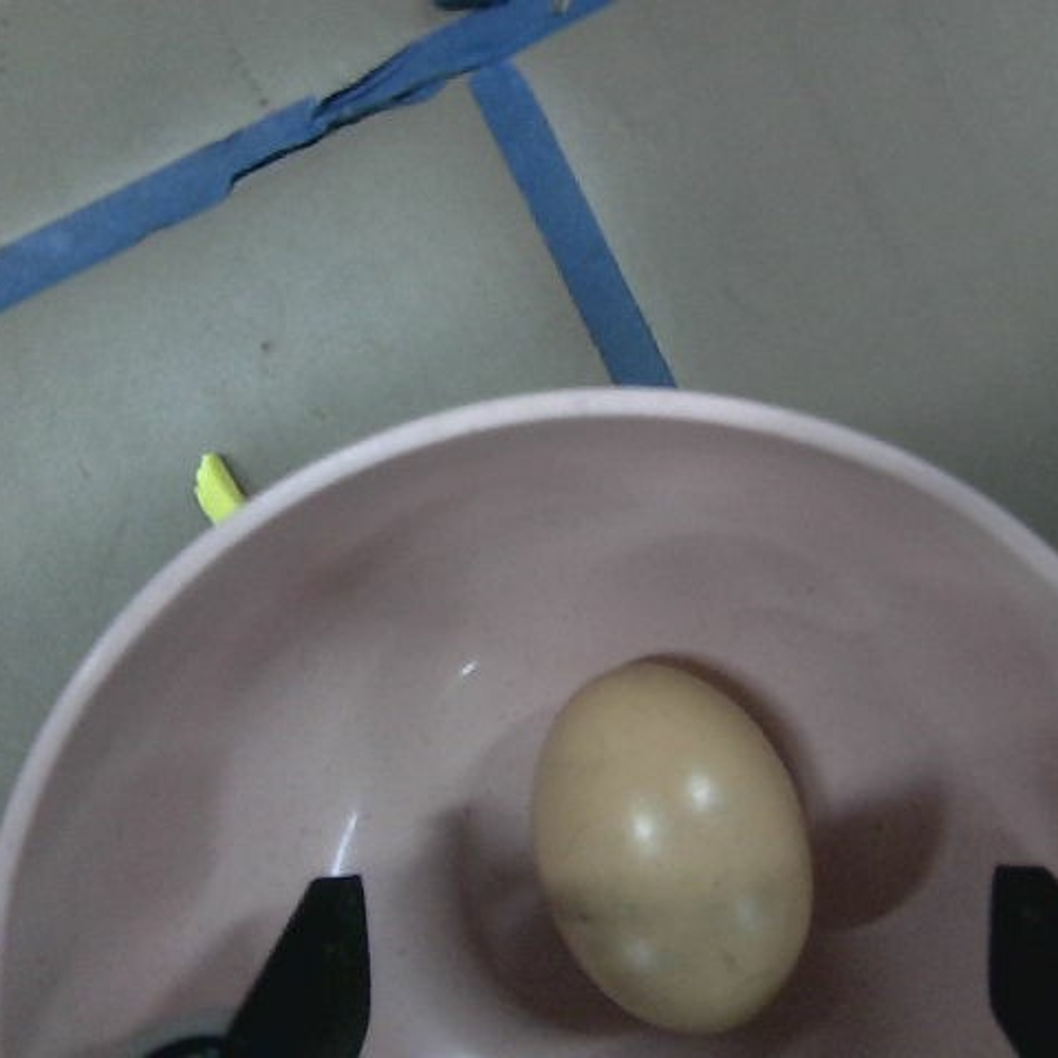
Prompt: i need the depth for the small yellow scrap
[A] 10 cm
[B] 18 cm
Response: B

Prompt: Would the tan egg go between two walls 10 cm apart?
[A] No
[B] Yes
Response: B

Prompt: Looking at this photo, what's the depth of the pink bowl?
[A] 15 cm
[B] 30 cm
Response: A

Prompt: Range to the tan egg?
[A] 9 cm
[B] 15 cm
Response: B

